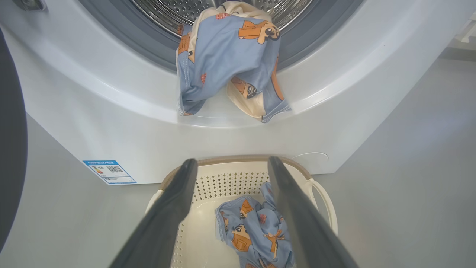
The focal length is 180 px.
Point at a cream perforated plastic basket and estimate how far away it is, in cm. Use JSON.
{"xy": [232, 176], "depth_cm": 38.6}
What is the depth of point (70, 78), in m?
0.212
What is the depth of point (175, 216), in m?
0.074
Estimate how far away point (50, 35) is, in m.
0.187
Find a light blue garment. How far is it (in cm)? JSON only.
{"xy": [230, 56], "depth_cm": 18.7}
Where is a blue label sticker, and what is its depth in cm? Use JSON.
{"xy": [108, 169], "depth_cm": 36.4}
